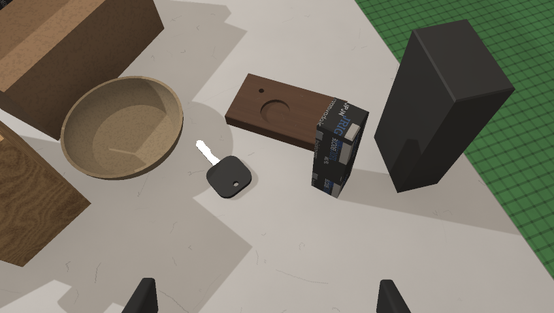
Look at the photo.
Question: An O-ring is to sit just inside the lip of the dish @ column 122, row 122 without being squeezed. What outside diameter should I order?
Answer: 81 millimeters

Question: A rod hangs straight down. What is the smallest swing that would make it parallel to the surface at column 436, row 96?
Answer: 0°

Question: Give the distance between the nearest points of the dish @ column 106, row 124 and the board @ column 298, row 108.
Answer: 30 millimeters

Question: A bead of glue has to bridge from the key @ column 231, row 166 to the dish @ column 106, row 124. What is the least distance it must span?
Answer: 13 millimeters

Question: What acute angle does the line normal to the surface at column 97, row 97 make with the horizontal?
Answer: 20°

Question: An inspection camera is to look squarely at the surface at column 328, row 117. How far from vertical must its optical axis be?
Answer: 1°

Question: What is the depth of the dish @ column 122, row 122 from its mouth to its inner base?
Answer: 20 millimeters

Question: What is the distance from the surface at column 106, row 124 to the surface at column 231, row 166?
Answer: 106 millimeters

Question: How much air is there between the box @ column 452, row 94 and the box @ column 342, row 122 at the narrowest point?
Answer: 27 millimeters

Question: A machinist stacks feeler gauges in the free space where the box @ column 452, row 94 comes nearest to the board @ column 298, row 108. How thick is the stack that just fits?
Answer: 27 millimeters

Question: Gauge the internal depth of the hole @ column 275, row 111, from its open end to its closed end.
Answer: 3 millimeters

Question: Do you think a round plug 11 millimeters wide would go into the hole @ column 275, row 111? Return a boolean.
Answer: True

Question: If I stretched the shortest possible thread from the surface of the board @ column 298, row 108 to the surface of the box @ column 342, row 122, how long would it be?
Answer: 6 millimeters

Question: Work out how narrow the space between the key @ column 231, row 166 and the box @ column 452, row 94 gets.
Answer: 94 millimeters

